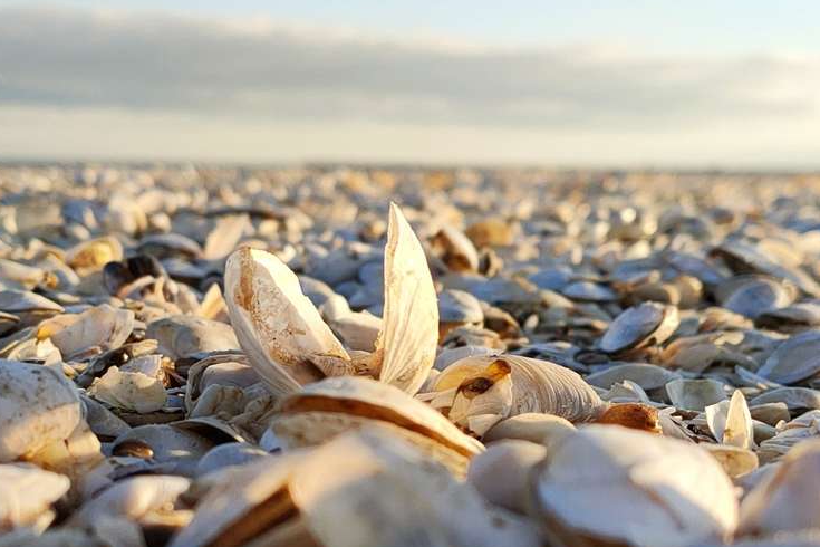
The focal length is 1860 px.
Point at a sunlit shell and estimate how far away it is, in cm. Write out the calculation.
Position in the image: (632, 500)
Edges: (533, 488), (738, 514)
Size in the image = √((738 − 533)² + (514 − 488)²) = 207 px
True size ≈ 3.2 cm
Distance = focal length × true size / size in the image = 1860 × 3.2 / 207 = 28.8 cm
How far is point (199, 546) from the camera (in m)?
0.293
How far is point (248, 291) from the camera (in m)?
0.415
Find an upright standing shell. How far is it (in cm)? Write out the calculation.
Position in the image: (406, 309)
Edges: (395, 203), (407, 394)
Size in the image = √((407 − 395)² + (394 − 203)²) = 191 px
True size ≈ 4.3 cm
Distance = focal length × true size / size in the image = 1860 × 4.3 / 191 = 41.9 cm
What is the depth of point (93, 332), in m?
0.545
